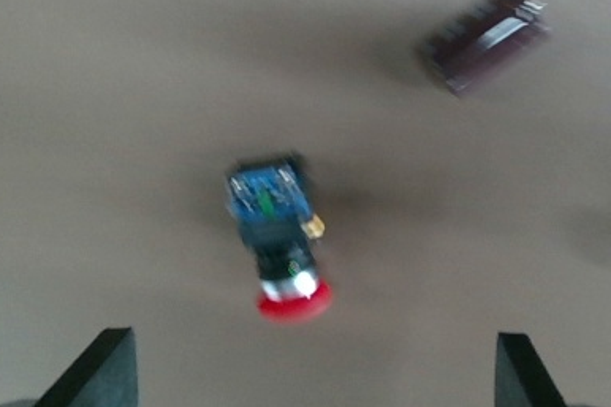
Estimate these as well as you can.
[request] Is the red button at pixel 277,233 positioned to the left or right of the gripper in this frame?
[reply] left
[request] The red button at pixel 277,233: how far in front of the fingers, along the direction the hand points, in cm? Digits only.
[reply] 13.3
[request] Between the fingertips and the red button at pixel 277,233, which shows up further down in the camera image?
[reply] the fingertips
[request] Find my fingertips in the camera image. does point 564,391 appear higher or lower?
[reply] lower
